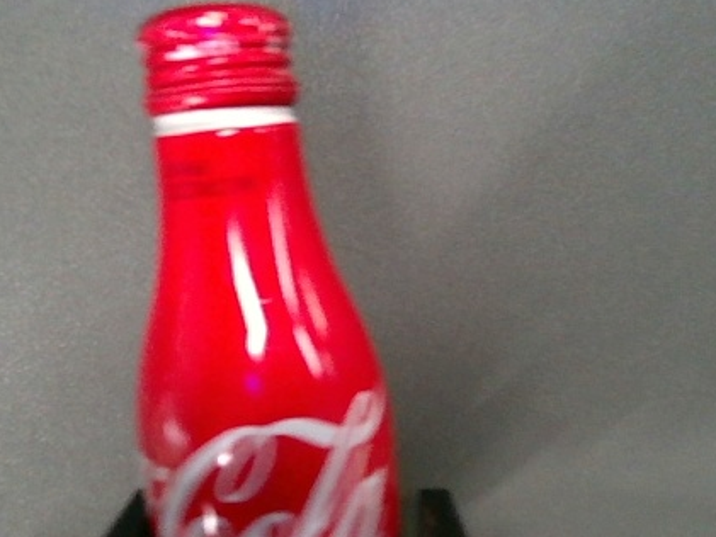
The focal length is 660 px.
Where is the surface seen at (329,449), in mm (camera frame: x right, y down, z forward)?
(-5, 32, 113)

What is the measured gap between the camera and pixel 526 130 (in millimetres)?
151

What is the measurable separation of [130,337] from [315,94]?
0.229 ft

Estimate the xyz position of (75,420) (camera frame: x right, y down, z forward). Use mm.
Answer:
(-67, 36, 151)

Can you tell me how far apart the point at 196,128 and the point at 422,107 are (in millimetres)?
56

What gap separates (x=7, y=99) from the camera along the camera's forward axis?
0.139 meters

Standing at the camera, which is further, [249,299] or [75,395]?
[75,395]

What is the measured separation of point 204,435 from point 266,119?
0.056 metres

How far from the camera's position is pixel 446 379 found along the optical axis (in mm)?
158

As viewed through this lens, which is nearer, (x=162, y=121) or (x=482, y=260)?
(x=162, y=121)

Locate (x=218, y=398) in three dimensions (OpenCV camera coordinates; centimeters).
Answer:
(-2.4, 2.2, 10.9)

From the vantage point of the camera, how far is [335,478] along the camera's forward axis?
0.113 meters

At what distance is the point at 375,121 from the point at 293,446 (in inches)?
2.93

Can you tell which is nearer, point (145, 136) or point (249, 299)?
point (249, 299)

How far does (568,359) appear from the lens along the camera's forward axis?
0.528 ft

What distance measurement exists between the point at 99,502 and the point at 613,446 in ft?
0.420

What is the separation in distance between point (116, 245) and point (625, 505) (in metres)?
0.141

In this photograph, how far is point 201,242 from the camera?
0.115m

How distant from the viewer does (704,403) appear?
166 mm

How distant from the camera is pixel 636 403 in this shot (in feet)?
0.539

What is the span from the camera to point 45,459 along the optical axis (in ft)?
0.498
